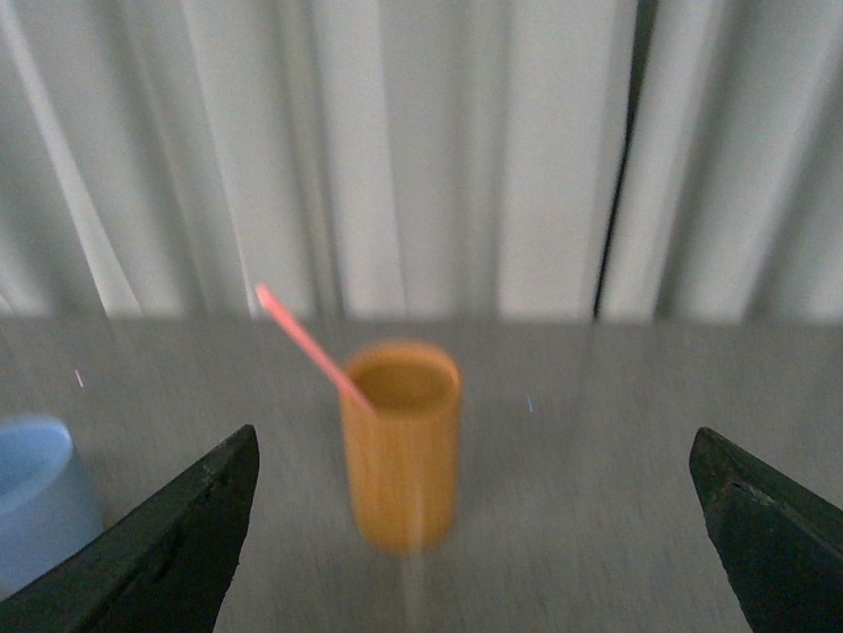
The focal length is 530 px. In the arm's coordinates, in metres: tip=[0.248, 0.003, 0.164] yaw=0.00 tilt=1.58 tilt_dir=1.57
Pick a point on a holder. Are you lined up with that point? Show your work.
Holder: at (402, 445)
Spot straight below the gripper: below the picture
Error right in the picture ~ -0.025 m
Error up in the picture ~ 0.161 m
Picture right, in the arm's axes = (cos(yaw), sin(yaw)) = (cos(0.00), sin(0.00)) = (1.000, 0.000)
Picture up, in the arm's axes = (-sin(yaw), cos(yaw)) = (0.000, 1.000)
Move = error right * picture right + error up * picture up = -0.025 * (1.000, 0.000) + 0.161 * (0.000, 1.000) = (-0.025, 0.161) m
Target = tip + move = (0.248, 0.003) + (-0.025, 0.161) = (0.223, 0.164) m
Distance to move = sqrt((-0.025)**2 + 0.161**2) = 0.163 m
Lined up (within 0.02 m)? 0.163 >= 0.02, so no
